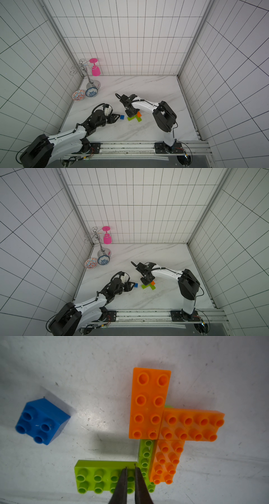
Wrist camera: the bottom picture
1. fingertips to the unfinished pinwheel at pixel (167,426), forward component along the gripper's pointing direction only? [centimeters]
2.1 cm
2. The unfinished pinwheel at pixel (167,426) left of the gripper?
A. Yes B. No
B
